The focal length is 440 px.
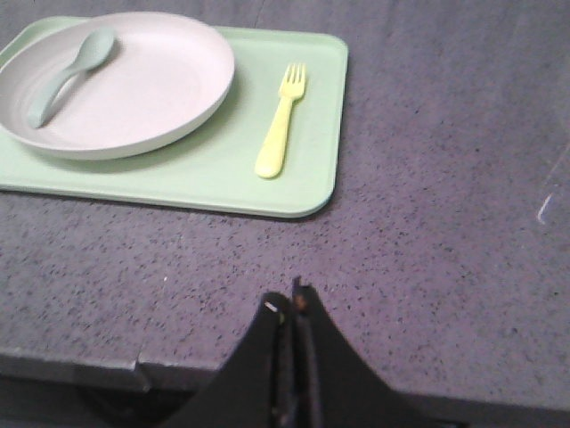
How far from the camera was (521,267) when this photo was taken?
1.010 ft

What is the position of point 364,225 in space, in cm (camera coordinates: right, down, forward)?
(6.3, 1.6, 33.4)

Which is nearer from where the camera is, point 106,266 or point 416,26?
point 106,266

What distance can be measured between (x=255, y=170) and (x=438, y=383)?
209 mm

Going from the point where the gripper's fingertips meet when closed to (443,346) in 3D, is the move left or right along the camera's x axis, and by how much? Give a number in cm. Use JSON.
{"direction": "right", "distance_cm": 9.5}

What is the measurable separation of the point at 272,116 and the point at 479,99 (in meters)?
0.207

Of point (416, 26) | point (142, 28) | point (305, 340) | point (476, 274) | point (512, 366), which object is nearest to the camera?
point (305, 340)

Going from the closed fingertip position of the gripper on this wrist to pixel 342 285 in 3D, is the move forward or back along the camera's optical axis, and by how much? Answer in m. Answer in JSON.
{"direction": "forward", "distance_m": 0.182}

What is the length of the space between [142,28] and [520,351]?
0.483 m

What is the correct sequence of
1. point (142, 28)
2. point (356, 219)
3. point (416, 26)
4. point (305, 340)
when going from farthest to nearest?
point (416, 26), point (142, 28), point (356, 219), point (305, 340)

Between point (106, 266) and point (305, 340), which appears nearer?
point (305, 340)

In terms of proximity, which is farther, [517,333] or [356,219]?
[356,219]

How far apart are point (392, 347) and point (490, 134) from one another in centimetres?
23.6

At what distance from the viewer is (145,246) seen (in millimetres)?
323

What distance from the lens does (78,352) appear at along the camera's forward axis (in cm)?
27.1

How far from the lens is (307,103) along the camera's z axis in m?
0.435

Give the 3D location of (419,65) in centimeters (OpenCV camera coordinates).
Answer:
(15.0, -15.1, 48.2)

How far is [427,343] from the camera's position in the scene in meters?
0.272

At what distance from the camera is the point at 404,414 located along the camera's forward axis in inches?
2.48

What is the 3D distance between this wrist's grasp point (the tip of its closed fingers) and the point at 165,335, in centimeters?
18.5

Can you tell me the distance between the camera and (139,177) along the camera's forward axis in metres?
0.369

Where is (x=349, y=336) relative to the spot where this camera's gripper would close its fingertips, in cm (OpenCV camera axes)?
(3.9, 5.1, 15.8)

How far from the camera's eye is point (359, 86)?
458mm

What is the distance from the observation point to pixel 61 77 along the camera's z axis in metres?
0.439

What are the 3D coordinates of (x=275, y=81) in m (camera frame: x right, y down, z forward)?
(-0.007, -0.128, 0.462)

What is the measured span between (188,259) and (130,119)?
17.5 centimetres

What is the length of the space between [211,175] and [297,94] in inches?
5.26
